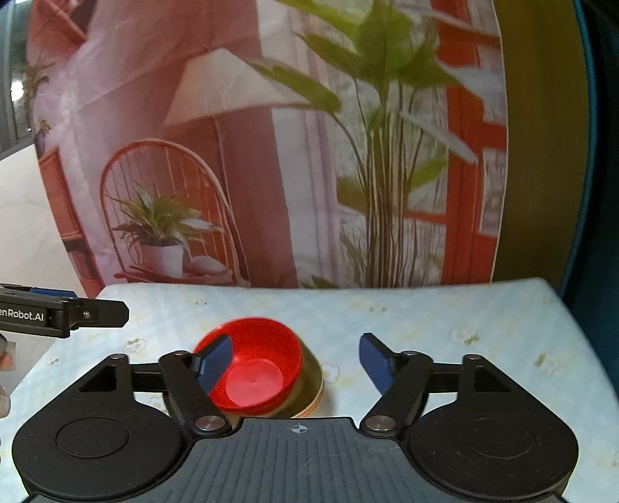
0.6 m: is the plates located at <311, 381> farther than that from the camera?
Nope

0.18 m: is pixel <358, 388> farther than that from the camera?
Yep

0.027 m: is pixel <221, 421> farther than that from the camera?
Yep

0.14 m: is the red bowls located at <259, 368> farther than that from the camera?
Yep

0.9 m: is pixel <334, 139> farther than that from the camera?
Nope

